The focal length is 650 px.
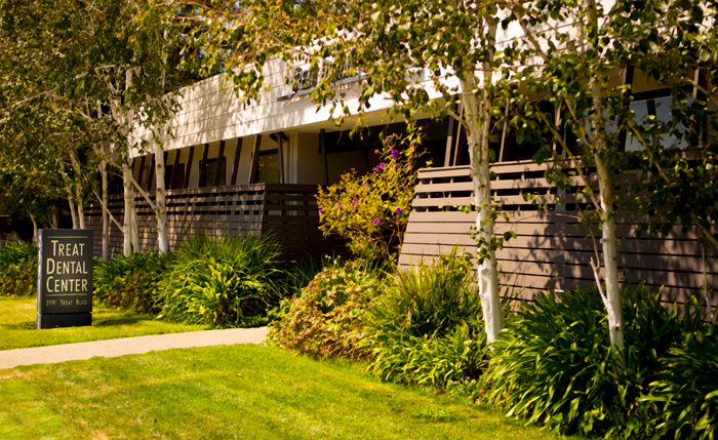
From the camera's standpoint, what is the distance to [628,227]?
7.14 meters

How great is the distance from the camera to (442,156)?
1559 cm

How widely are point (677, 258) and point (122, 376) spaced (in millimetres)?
6381

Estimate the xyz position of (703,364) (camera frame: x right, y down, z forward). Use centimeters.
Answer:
(264, 111, 494)

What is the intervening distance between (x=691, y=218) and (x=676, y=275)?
1429 mm

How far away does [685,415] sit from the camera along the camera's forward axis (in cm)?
478

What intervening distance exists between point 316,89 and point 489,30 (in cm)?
199

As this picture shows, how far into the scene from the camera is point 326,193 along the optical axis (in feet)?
48.3

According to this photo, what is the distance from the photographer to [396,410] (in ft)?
20.5

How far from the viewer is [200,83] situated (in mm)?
18078

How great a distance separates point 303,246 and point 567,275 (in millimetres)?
7351

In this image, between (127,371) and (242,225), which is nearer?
(127,371)

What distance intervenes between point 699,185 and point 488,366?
2.80 m

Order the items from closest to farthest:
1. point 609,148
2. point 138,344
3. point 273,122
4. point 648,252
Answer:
point 609,148
point 648,252
point 138,344
point 273,122

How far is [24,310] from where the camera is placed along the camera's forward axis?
1465cm

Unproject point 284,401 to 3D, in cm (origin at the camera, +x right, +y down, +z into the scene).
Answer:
(-76, 186, 661)

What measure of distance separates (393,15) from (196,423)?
403 centimetres

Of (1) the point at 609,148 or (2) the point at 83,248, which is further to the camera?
(2) the point at 83,248

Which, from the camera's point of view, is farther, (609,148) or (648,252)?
(648,252)

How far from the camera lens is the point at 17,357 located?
9141mm

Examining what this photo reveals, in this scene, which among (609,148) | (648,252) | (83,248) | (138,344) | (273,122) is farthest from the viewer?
(273,122)

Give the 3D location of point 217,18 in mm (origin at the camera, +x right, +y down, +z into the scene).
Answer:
(-1581, -2254, 7230)

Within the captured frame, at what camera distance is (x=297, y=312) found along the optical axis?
9.51 meters
